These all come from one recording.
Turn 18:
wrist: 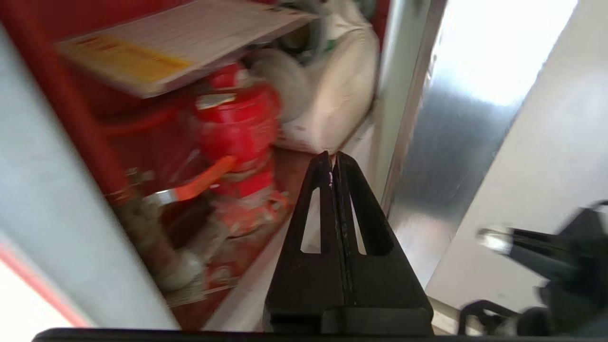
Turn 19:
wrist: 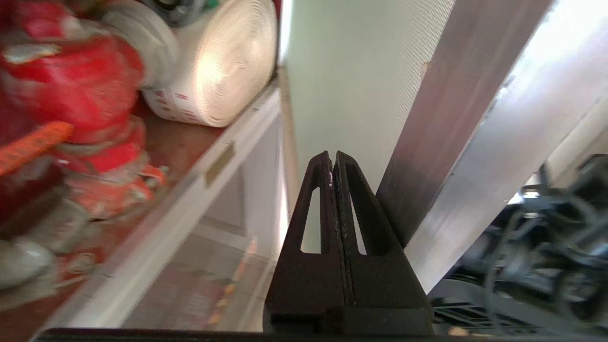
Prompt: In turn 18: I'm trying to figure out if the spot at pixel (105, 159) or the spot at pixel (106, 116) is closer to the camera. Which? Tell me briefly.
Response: The spot at pixel (105, 159) is closer.

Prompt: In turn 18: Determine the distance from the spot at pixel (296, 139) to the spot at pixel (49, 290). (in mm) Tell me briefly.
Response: It's about 407 mm.

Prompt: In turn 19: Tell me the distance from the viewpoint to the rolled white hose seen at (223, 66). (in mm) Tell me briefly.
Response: It's roughly 514 mm from the lens.

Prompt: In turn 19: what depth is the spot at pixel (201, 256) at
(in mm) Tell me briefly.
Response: That's 561 mm.

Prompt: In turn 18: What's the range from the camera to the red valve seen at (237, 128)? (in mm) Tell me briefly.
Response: I'd say 342 mm.

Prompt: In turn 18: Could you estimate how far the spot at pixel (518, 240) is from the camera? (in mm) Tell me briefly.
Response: Looks like 320 mm.

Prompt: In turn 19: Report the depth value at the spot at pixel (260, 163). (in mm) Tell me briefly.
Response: 744 mm from the camera.

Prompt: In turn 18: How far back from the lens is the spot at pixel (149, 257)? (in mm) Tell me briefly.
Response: The depth is 327 mm.

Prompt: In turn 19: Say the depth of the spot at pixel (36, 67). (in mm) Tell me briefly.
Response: Looks like 266 mm.

